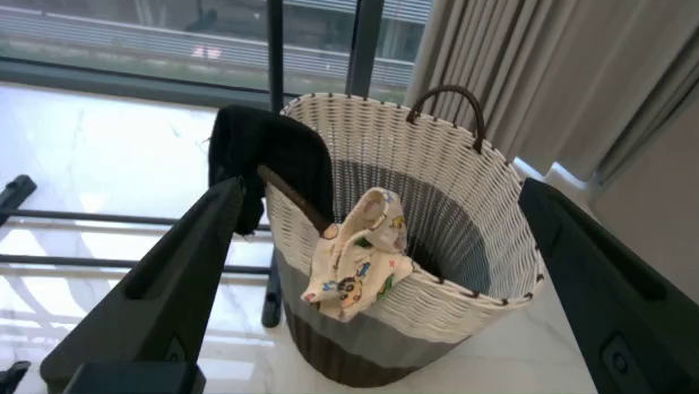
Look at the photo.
Of pixel (x=183, y=189) and pixel (x=224, y=86), the camera is closer to pixel (x=183, y=189).
In terms of distance to the camera, between pixel (x=360, y=205) and pixel (x=537, y=108) the larger belongs to pixel (x=537, y=108).
When pixel (x=650, y=231) and pixel (x=333, y=113) are compared by distance to the camera, the closer is pixel (x=333, y=113).
